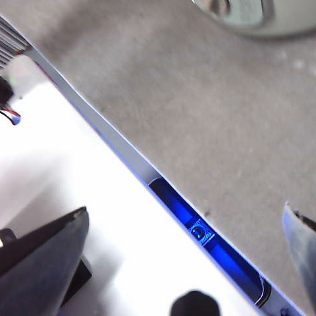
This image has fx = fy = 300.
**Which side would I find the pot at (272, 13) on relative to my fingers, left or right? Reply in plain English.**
Right, that's it.

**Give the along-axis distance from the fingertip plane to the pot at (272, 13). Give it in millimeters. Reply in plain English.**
Around 236 mm to go.

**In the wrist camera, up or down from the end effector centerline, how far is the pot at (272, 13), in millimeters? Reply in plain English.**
Should be 100 mm up.

